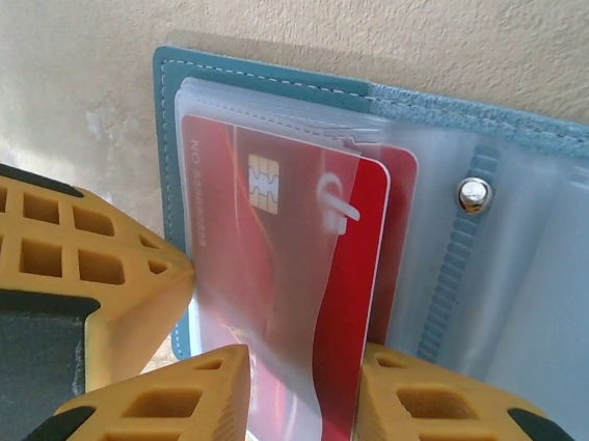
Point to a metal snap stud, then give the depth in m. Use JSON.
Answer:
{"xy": [474, 194], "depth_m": 0.071}

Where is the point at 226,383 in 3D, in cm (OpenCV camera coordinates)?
(-1.2, 2.9, 7.3)

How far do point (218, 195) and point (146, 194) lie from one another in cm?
4.7

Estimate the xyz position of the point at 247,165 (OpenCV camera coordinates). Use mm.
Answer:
(-10, -11, 84)

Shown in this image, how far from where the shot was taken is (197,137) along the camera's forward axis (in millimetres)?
93

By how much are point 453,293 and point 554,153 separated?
0.030 metres

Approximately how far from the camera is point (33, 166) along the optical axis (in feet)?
0.539

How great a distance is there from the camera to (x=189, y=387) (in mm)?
72

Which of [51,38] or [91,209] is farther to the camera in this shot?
[51,38]

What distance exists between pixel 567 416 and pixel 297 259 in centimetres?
5.7

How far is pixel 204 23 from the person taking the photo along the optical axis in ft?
0.316

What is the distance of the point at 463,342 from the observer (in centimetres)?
8.0

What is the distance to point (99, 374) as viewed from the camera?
84mm

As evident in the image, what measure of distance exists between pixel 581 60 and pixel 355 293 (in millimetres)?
51

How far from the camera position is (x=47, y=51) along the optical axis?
0.134 m

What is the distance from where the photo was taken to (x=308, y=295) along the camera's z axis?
0.082 meters

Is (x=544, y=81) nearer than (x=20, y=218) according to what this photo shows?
Yes

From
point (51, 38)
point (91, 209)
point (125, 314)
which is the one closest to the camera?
point (125, 314)
